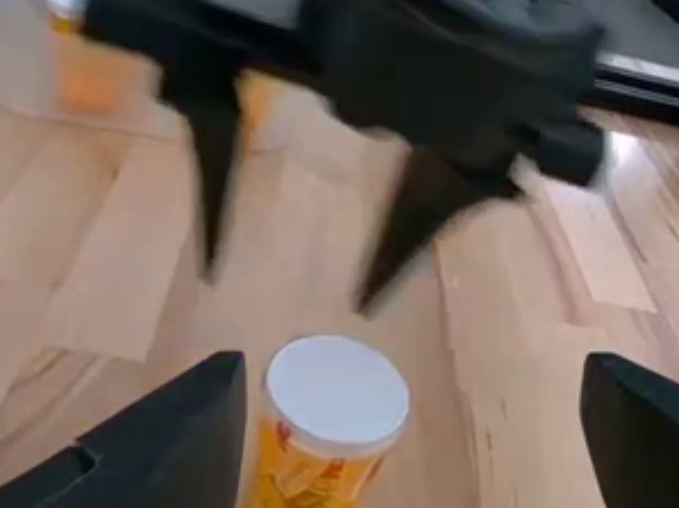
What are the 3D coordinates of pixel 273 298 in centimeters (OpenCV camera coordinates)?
(-3.2, 2.2, 36.3)

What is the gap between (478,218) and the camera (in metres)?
0.464

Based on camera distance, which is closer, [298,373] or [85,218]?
[298,373]

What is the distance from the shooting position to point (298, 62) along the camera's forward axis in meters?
0.231

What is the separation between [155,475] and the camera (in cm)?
6.9

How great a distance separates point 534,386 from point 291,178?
0.196m

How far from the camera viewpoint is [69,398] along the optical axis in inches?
11.38

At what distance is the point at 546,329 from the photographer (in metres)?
0.390

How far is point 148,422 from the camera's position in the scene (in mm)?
80

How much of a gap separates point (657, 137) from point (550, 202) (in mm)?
210

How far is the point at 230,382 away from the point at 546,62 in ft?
0.418

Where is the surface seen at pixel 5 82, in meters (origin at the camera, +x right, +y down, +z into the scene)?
(-0.196, -0.101, 0.437)

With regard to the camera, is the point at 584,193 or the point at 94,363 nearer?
the point at 94,363

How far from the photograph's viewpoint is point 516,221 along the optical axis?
47.8cm

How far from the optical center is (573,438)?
1.084 feet

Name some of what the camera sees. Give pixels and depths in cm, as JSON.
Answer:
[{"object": "white cap", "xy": [323, 443], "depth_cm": 21.6}]

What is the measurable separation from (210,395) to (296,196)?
1.170 feet

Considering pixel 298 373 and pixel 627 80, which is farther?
pixel 627 80
